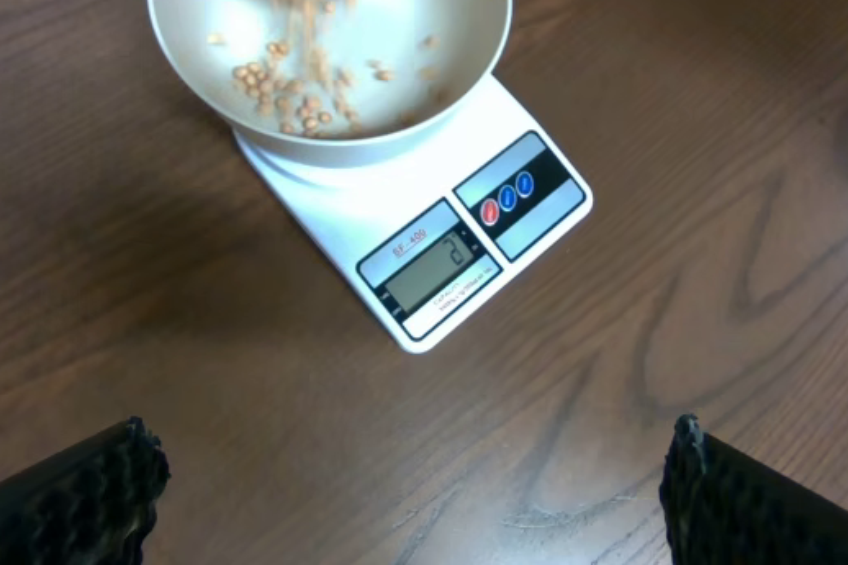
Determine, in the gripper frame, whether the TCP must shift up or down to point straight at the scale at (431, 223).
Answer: Down
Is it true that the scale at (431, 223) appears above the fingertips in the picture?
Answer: Yes
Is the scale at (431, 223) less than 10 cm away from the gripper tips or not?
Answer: No
